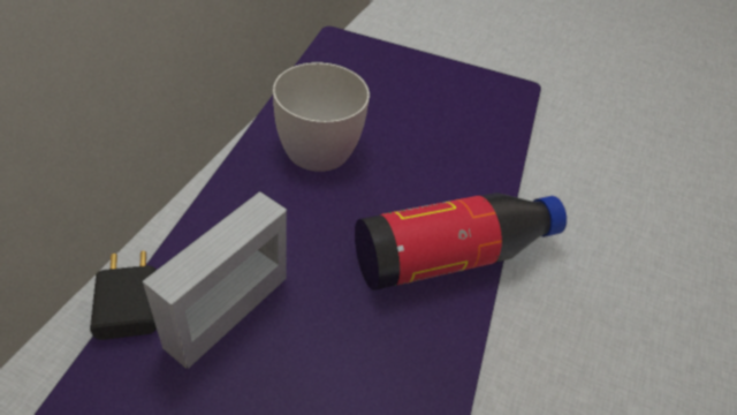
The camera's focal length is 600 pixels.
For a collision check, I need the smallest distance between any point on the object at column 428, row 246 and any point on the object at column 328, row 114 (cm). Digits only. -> 7.5
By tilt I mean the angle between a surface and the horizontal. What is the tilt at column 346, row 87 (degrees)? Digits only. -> 87
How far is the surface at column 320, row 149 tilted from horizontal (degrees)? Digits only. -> 83
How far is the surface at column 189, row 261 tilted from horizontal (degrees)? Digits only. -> 0
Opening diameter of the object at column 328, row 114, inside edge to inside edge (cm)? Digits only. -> 7.3
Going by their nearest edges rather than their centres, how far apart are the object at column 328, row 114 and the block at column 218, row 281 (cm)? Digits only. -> 9.0
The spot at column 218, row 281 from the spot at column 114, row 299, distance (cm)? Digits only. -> 8.2
